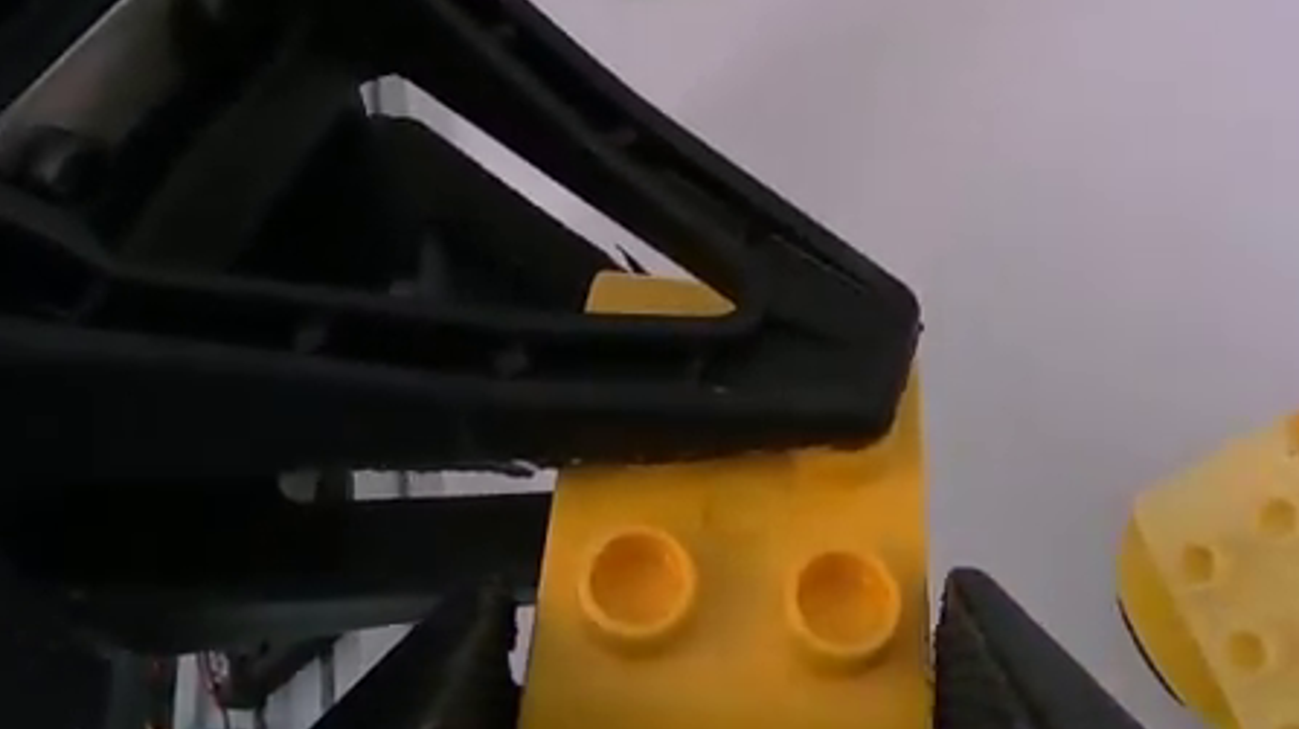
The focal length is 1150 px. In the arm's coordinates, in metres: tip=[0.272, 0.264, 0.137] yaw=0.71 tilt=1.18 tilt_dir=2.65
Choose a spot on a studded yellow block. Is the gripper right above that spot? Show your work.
Studded yellow block: at (733, 669)
Spot straight below the gripper: (726, 637)
Gap right in the image ~ 0.007 m
Gap up in the image ~ -0.005 m
Image right, in the arm's axes = (cos(yaw), sin(yaw)) = (cos(0.71), sin(0.71)) = (0.758, 0.652)
Image up, in the arm's axes = (-sin(yaw), cos(yaw)) = (-0.652, 0.758)
Move = gap right * image right + gap up * image up = 0.007 * (0.758, 0.652) + (-0.005) * (-0.652, 0.758) = (0.009, 0.001) m
New position = tip + move = (0.272, 0.264) + (0.009, 0.001) = (0.281, 0.265) m
Length of the move = sqrt(0.009**2 + 0.001**2) = 0.009 m
Lined up (within 0.02 m)? 0.009 < 0.02, so yes
